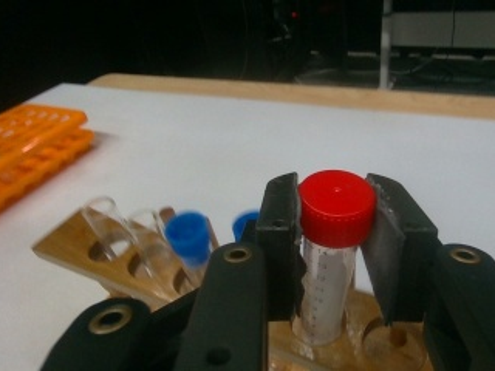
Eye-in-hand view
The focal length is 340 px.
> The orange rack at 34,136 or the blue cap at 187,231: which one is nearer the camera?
the blue cap
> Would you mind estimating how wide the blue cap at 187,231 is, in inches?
0.6 inches
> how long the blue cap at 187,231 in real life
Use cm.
2.2 centimetres
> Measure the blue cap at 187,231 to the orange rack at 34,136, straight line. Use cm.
36.3 centimetres
